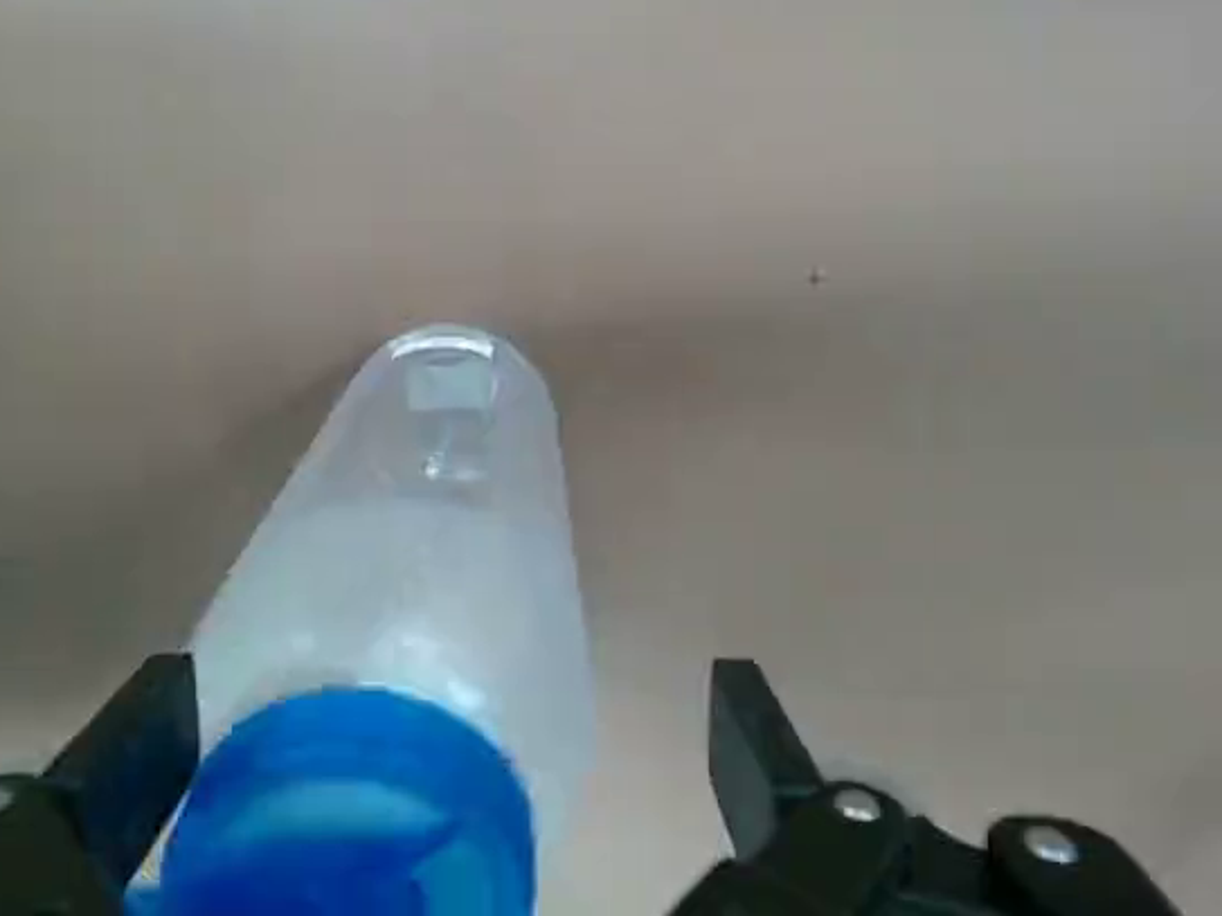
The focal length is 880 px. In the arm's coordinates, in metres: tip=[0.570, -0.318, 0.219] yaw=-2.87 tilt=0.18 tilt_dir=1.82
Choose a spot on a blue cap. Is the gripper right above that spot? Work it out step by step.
Blue cap: pixel (345, 806)
Spot straight below the gripper: (460, 665)
Offset right in the picture ≈ -0.015 m
Offset up in the picture ≈ -0.004 m
Picture right, in the arm's axes = (cos(yaw), sin(yaw)) = (cos(-2.87), sin(-2.87)) = (-0.963, -0.268)
Picture up, in the arm's axes = (-sin(yaw), cos(yaw)) = (0.268, -0.963)
Move = offset right · picture right + offset up · picture up = -0.015 · (-0.963, -0.268) + (-0.004) · (0.268, -0.963) = (0.013, 0.008) m
New position = tip + move = (0.570, -0.318) + (0.013, 0.008) = (0.583, -0.310) m
Distance to move = √(0.013² + 0.008²) = 0.015 m
Lined up (within 0.02 m)? 0.015 < 0.02, so yes
